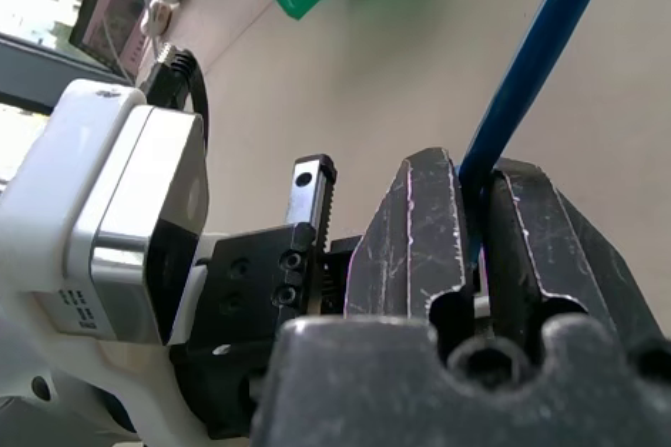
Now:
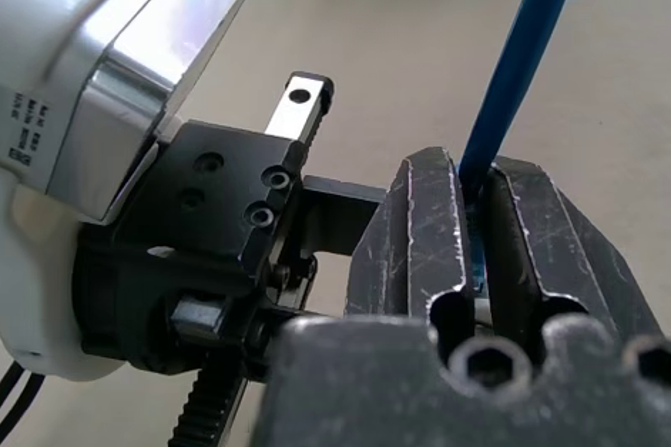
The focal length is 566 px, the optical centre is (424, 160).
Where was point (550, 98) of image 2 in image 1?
[540, 116]
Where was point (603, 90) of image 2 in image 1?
[581, 91]
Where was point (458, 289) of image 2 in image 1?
on the gripper
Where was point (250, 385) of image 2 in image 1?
out of view
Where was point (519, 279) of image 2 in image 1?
on the gripper
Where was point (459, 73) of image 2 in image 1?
[460, 124]
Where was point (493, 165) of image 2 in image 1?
on the gripper
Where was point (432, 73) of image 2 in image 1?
[438, 132]
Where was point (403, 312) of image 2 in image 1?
on the gripper
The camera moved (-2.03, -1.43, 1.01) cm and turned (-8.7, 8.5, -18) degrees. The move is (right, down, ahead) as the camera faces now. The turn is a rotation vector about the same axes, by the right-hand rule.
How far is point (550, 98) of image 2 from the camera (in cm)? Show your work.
Match in image 1: (540, 116)
Lens distortion: small
Corrected for the turn = (540, 116) rotated by (8.7, -8.5, 18) degrees = (478, 56)
Shift in x = 478 - 550 = -72 px
Pixels from centre = 478 - 424 = 54 px
Depth = (focal length * move right - pixels from centre * move ahead) / shift = (566 * (-2.03) - 54 * 1.01) / (-72) = (-1148.98 - 54.54) / (-72) = -1203.52 / (-72) = 16.7 cm
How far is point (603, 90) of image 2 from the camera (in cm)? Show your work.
Match in image 1: (581, 91)
Lens distortion: small
Corrected for the turn = (581, 91) rotated by (8.7, -8.5, 18) degrees = (524, 46)
Shift in x = 524 - 603 = -79 px
Pixels from centre = 524 - 424 = 100 px
Depth = (focal length * move right - pixels from centre * move ahead) / shift = (566 * (-2.03) - 100 * 1.01) / (-79) = (-1148.98 - 101) / (-79) = -1249.98 / (-79) = 15.8 cm
